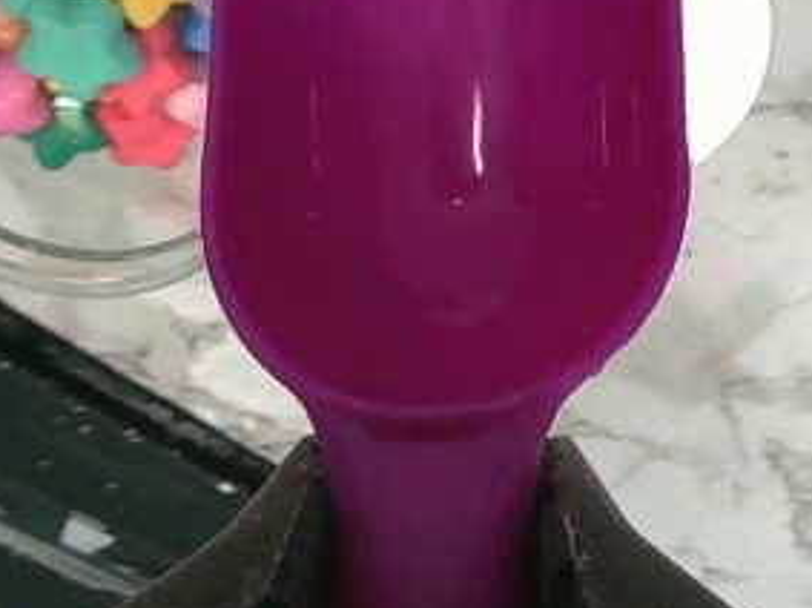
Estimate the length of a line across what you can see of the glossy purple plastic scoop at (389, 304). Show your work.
Physical size ≈ 4.8 cm
Endpoints: (225, 304), (652, 304)
Apparent size = 652 − 225 = 427 px
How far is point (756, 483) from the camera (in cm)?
38.9
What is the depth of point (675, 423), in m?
0.367
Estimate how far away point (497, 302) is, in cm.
13.5
